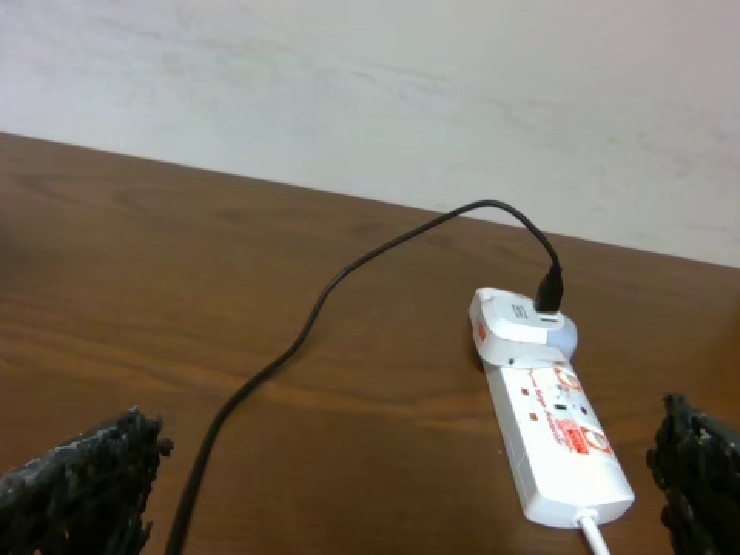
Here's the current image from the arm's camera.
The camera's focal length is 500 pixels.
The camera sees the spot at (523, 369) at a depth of 33.9 cm.
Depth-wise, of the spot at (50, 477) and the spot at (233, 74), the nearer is the spot at (50, 477).
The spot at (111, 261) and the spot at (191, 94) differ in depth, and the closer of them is the spot at (111, 261).
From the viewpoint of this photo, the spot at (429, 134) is 57.4 cm away.
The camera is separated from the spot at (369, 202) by 60.2 cm.
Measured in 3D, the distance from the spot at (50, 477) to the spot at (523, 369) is 30.8 cm.
